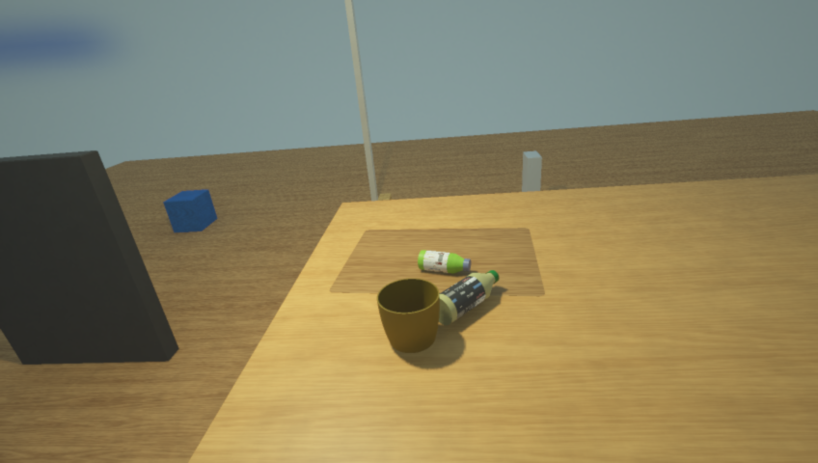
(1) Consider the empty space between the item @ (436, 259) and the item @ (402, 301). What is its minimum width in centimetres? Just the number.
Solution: 18.0
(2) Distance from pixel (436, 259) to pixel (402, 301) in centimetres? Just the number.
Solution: 19.9
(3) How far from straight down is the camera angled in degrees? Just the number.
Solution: 65
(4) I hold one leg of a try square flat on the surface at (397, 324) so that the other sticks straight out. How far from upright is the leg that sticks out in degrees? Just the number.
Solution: 86
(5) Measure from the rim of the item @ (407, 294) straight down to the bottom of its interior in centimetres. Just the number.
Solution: 9.5
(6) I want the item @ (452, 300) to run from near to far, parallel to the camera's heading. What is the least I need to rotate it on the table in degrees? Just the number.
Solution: 50
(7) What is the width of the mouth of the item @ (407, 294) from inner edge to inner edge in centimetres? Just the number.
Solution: 11.3
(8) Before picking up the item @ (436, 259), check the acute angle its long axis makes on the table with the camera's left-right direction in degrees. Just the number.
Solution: 22
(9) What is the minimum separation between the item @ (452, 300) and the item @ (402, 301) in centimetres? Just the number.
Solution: 1.1
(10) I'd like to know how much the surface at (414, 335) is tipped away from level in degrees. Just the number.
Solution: 82
